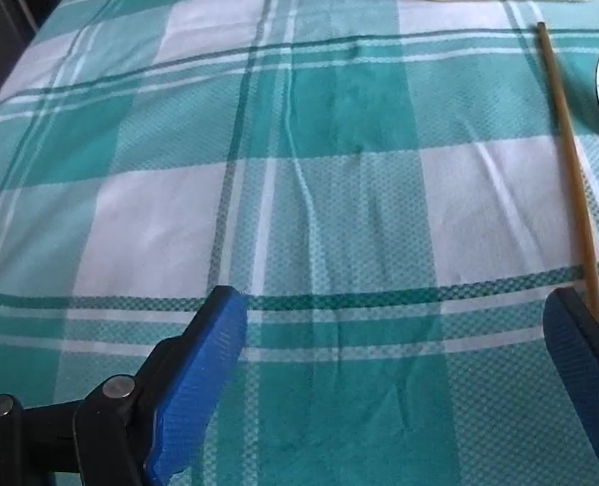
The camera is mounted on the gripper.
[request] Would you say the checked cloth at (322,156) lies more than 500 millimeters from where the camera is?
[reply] No
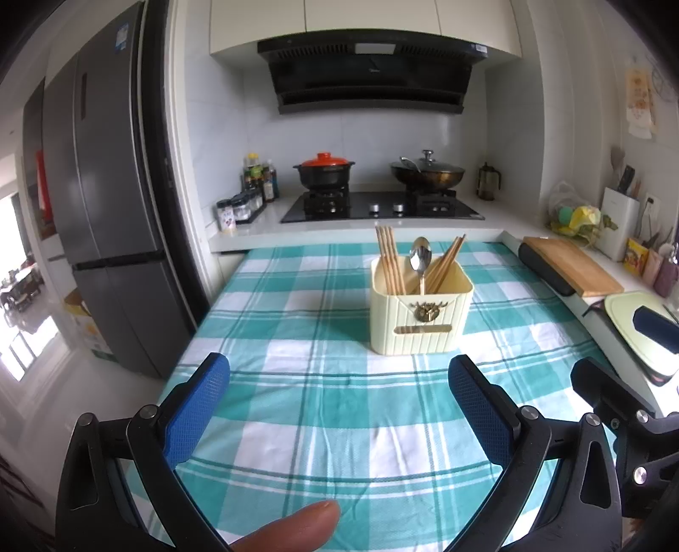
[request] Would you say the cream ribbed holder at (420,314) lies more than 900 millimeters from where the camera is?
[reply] No
